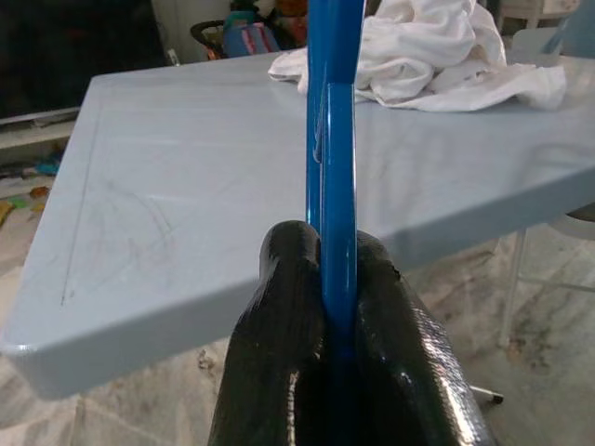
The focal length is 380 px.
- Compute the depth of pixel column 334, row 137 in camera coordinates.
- 7.6 cm
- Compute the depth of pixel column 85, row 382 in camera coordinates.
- 17.5 cm
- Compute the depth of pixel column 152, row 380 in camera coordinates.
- 96.7 cm
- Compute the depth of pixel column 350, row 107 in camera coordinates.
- 7.9 cm
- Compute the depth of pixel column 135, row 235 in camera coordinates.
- 24.0 cm
